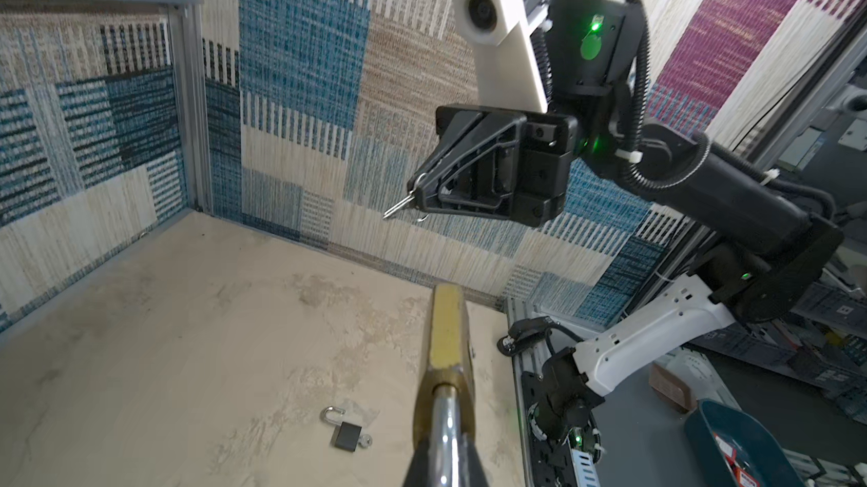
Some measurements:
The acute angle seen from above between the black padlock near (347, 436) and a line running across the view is 26 degrees.
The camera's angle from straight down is 59 degrees.
